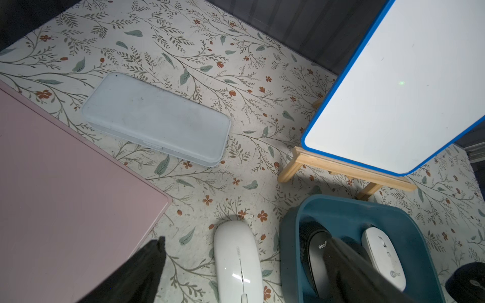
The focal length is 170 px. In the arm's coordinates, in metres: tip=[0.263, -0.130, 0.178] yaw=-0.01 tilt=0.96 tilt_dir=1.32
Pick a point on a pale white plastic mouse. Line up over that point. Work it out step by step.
Pale white plastic mouse: at (376, 241)
Going straight down, the gripper lands at: (204, 242)
Gap right in the image ≈ 0.296 m
Gap up in the image ≈ -0.001 m
Image right, in the arm's axes = (cos(yaw), sin(yaw)) = (cos(-0.01), sin(-0.01)) = (1.000, -0.010)
Image up, in the arm's axes = (-sin(yaw), cos(yaw)) = (0.010, 1.000)
Move = gap right · image right + gap up · image up = 0.296 · (1.000, -0.010) + (-0.001) · (0.010, 1.000) = (0.296, -0.004) m
Target = tip + move = (0.263, -0.130) + (0.296, -0.004) = (0.559, -0.134) m
Distance to move = √(0.296² + (-0.004)²) = 0.296 m
Already lined up (within 0.02 m)? 0.296 ≥ 0.02, so no
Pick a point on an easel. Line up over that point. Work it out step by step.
Easel: at (379, 179)
Going straight down, the gripper lands at: (204, 242)
Gap right in the image ≈ 0.255 m
Gap up in the image ≈ 0.083 m
Image right, in the arm's axes = (cos(yaw), sin(yaw)) = (cos(-0.01), sin(-0.01)) = (1.000, -0.010)
Image up, in the arm's axes = (-sin(yaw), cos(yaw)) = (0.010, 1.000)
Move = gap right · image right + gap up · image up = 0.255 · (1.000, -0.010) + 0.083 · (0.010, 1.000) = (0.256, 0.080) m
Target = tip + move = (0.263, -0.130) + (0.256, 0.080) = (0.519, -0.050) m
Distance to move = √(0.256² + 0.080²) = 0.268 m
Already lined up (within 0.02 m)? 0.268 ≥ 0.02, so no
